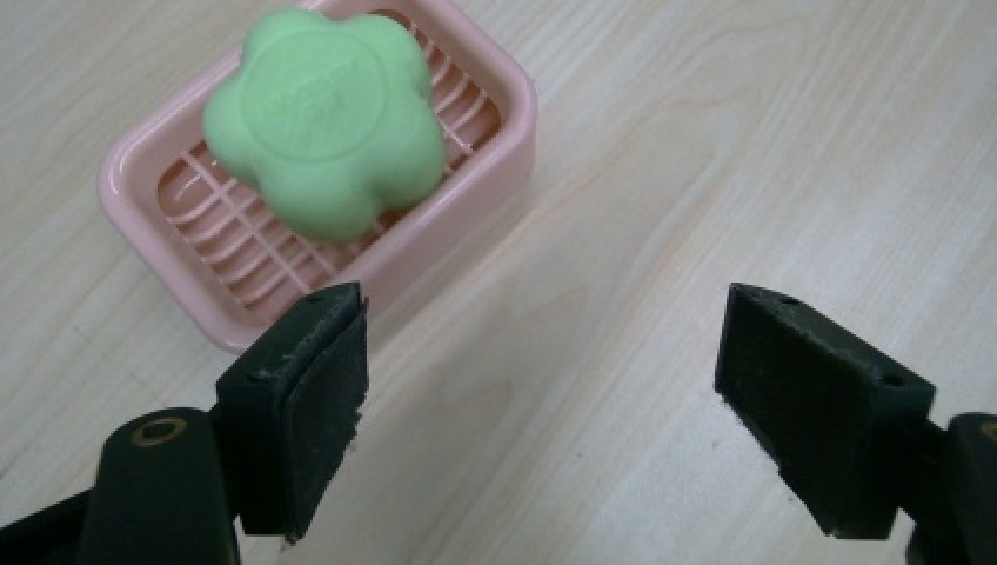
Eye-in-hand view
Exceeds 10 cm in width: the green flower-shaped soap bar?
No.

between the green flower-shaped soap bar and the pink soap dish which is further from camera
pink soap dish

